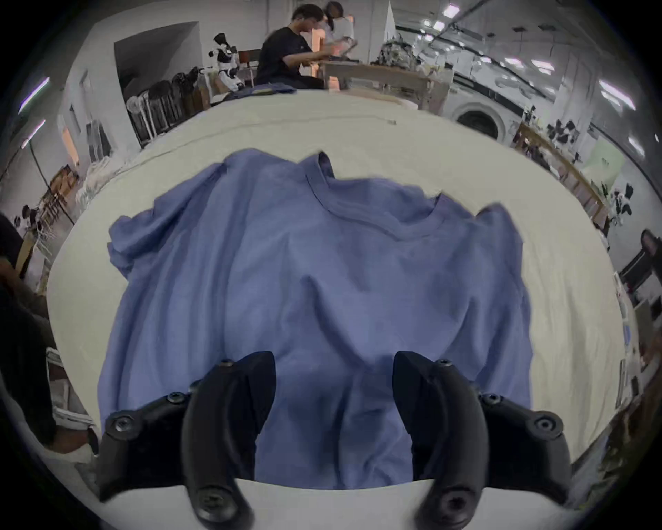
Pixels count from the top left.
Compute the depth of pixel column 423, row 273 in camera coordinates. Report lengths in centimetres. 17.4cm
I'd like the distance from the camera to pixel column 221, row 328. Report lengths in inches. 5.5in
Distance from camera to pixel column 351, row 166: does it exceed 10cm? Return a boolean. true
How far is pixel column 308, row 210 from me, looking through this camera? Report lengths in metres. 0.188m
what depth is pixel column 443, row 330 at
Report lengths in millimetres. 147mm
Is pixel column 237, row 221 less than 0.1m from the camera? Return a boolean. false
